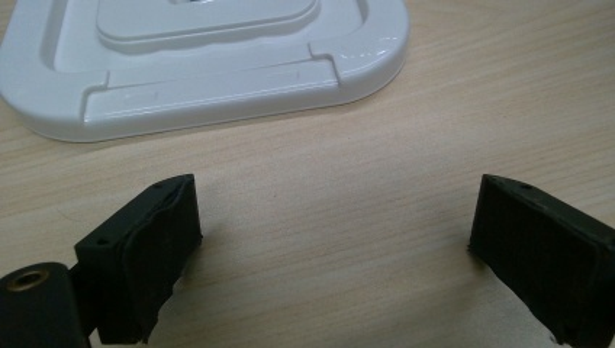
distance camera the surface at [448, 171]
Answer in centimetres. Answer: 11.4 cm.
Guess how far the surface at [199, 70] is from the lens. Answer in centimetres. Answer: 12.7 cm.
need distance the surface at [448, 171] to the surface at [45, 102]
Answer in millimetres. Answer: 150 mm.
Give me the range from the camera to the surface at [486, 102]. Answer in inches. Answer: 5.0 in.
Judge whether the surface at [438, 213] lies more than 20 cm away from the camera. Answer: No.
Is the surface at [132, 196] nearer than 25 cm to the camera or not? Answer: Yes.
